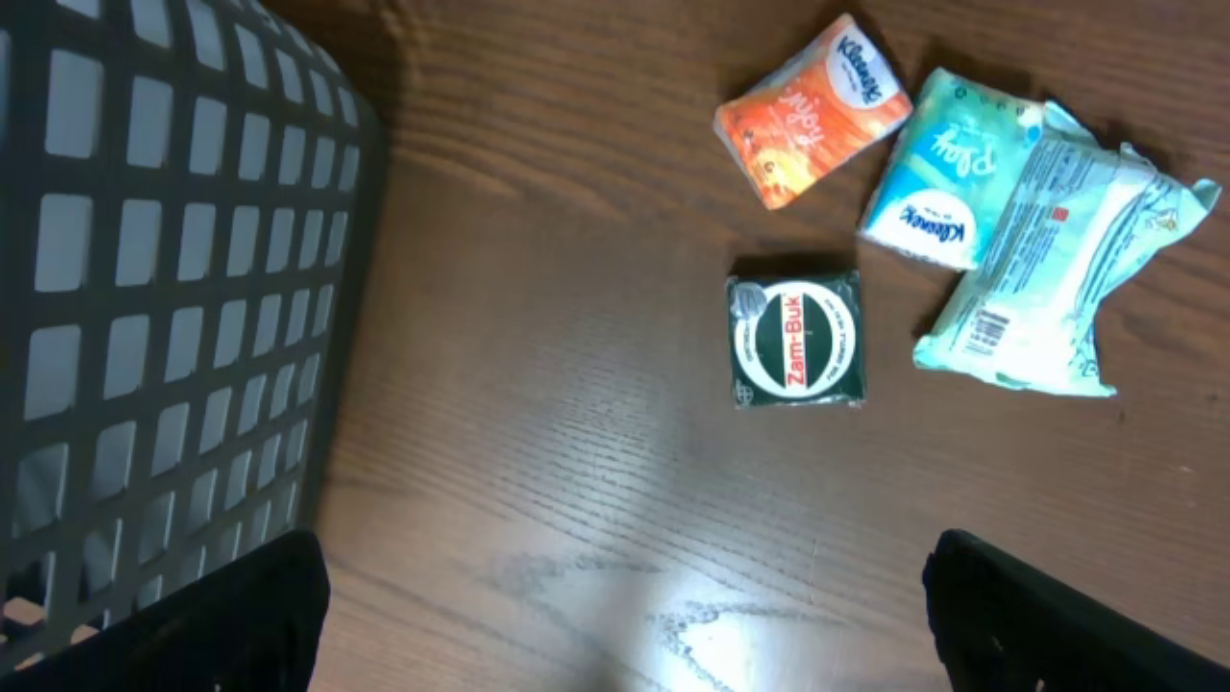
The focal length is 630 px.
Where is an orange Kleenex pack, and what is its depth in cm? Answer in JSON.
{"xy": [827, 106], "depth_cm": 26.9}
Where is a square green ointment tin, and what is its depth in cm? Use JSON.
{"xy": [796, 316], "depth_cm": 29.3}
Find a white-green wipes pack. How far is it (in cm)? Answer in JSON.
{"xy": [1096, 212], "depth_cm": 25.3}
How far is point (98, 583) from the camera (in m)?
0.206
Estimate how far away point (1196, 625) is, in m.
0.306
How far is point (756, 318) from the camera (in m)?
0.296
